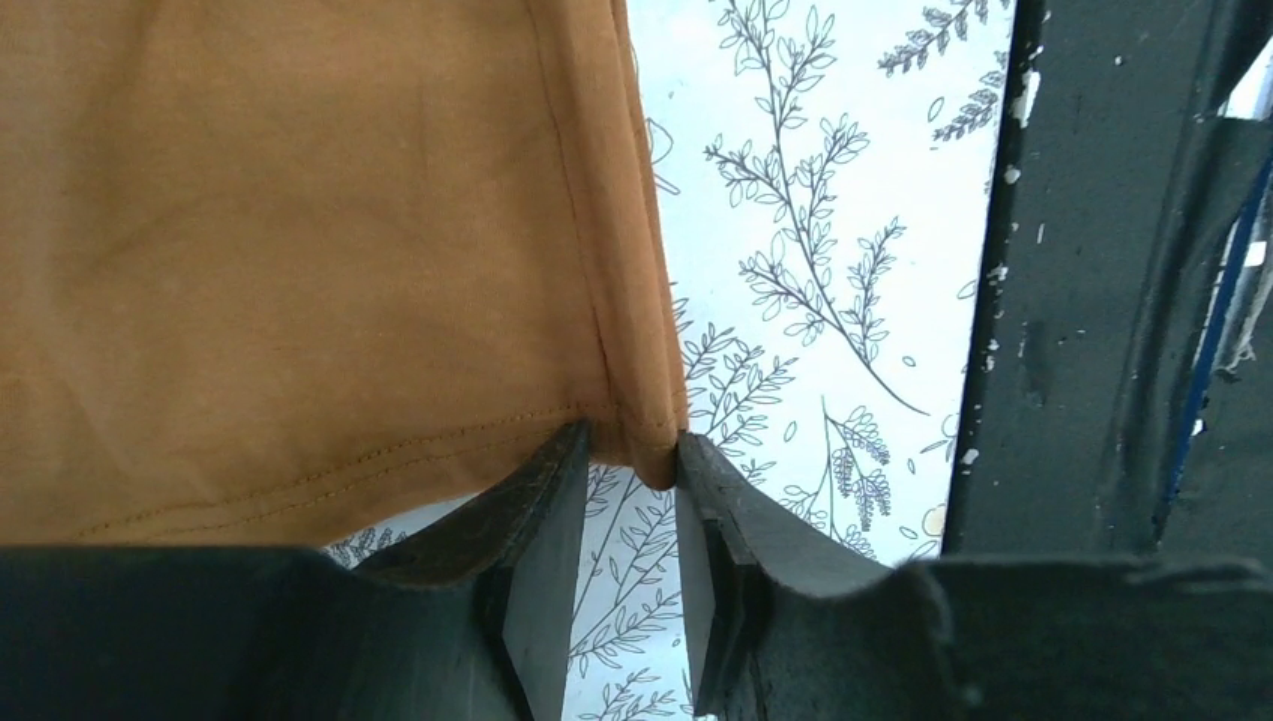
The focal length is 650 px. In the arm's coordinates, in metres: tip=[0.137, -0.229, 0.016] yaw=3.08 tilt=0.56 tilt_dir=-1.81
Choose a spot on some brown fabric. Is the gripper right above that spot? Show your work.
Brown fabric: at (334, 277)
Going straight down, the gripper lands at: (630, 448)
Gap right in the image ≈ -0.061 m
Gap up in the image ≈ 0.040 m
Image right, in the arm's axes = (cos(yaw), sin(yaw)) = (cos(3.08), sin(3.08)) = (-0.998, 0.062)
Image up, in the arm's axes = (-sin(yaw), cos(yaw)) = (-0.062, -0.998)
Move = gap right × image right + gap up × image up = -0.061 × (-0.998, 0.062) + 0.040 × (-0.062, -0.998) = (0.058, -0.044) m
Target = tip + move = (0.137, -0.229) + (0.058, -0.044) = (0.195, -0.273) m
Distance to move = √(0.058² + (-0.044)²) = 0.073 m
Lined up (within 0.02 m)? 0.073 ≥ 0.02, so no
